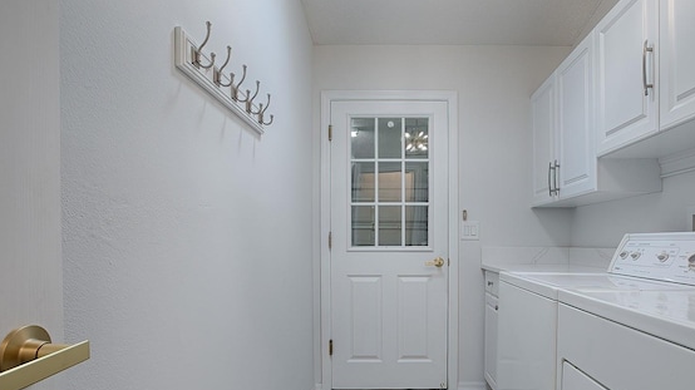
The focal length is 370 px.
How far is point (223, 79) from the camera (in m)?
1.10
